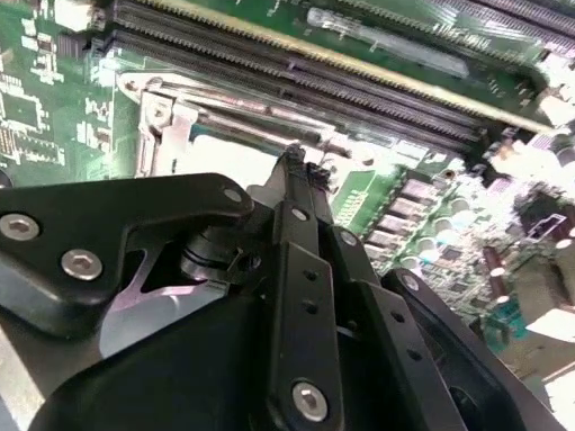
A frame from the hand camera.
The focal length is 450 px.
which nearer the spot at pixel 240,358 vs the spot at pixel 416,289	the spot at pixel 240,358
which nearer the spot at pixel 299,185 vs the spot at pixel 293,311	the spot at pixel 293,311
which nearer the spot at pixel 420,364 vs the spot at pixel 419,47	the spot at pixel 420,364
